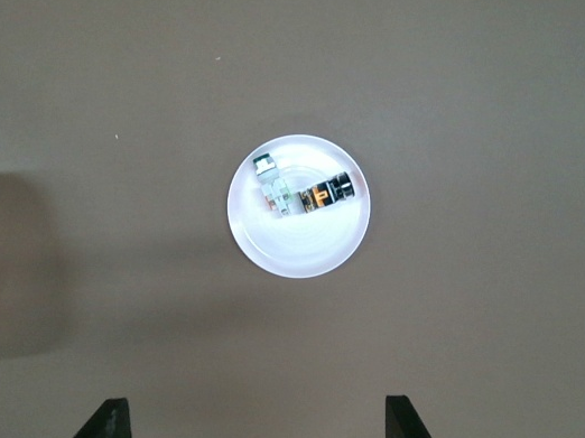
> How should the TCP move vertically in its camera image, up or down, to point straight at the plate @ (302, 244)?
Up
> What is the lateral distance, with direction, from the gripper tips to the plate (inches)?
Right: 1.4 inches
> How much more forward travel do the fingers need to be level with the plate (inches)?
16.6 inches
